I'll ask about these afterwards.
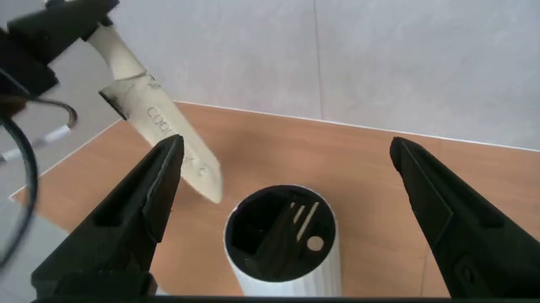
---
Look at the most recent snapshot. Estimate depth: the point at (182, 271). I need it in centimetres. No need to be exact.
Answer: 54 centimetres
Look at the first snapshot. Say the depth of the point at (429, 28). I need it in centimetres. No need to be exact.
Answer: 56 centimetres
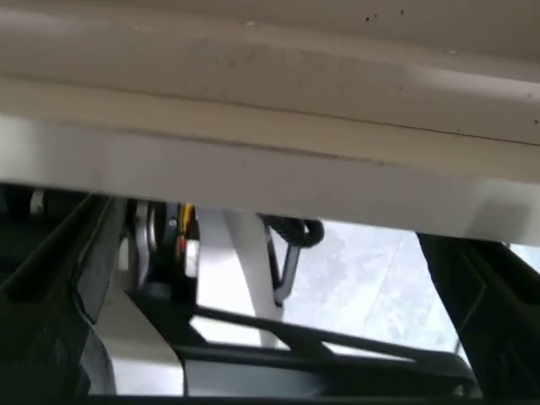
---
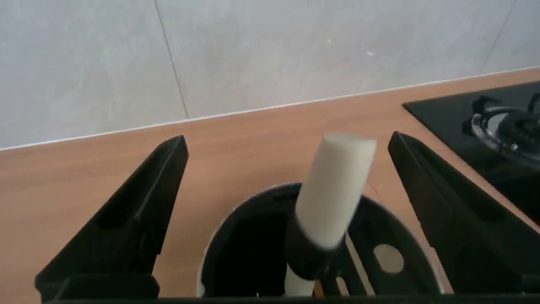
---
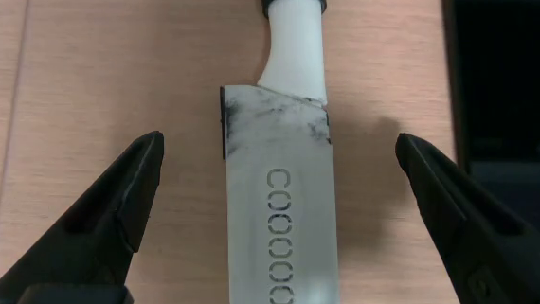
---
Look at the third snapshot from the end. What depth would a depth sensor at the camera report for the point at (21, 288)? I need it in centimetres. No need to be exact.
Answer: 8 centimetres
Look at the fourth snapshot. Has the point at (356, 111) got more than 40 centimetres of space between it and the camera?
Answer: no
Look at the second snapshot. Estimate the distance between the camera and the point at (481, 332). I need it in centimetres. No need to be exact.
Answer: 9 centimetres
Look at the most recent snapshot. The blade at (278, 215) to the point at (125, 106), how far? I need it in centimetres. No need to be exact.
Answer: 9 centimetres
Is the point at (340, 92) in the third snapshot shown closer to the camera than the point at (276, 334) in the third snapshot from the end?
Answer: no
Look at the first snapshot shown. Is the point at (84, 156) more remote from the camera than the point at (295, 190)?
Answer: yes
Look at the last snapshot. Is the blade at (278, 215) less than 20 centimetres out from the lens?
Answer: yes
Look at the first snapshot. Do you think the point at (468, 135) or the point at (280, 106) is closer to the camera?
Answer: the point at (468, 135)
